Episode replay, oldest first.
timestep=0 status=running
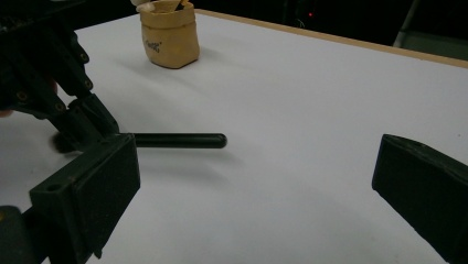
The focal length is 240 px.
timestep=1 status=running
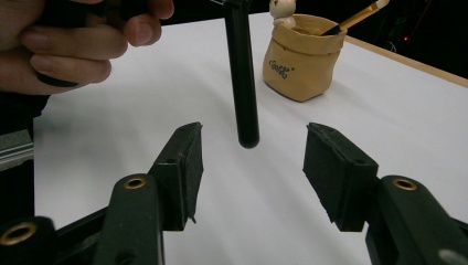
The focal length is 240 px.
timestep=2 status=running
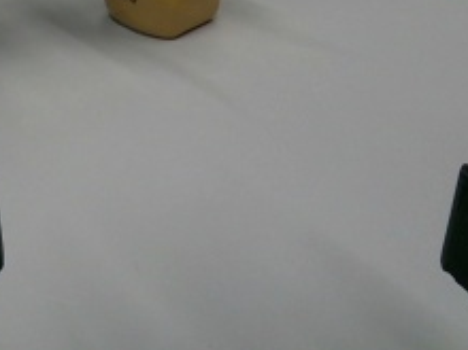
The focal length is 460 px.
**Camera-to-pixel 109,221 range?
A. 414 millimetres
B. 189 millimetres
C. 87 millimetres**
B. 189 millimetres

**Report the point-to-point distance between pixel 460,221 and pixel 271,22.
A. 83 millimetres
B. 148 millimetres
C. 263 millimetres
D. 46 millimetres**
C. 263 millimetres

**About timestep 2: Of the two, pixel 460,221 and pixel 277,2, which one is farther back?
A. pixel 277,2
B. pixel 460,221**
A. pixel 277,2

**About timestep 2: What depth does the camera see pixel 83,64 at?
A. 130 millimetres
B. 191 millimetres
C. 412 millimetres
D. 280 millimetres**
D. 280 millimetres

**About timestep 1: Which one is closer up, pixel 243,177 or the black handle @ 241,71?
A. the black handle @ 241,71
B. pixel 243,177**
A. the black handle @ 241,71

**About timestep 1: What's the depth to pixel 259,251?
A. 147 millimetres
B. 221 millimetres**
A. 147 millimetres

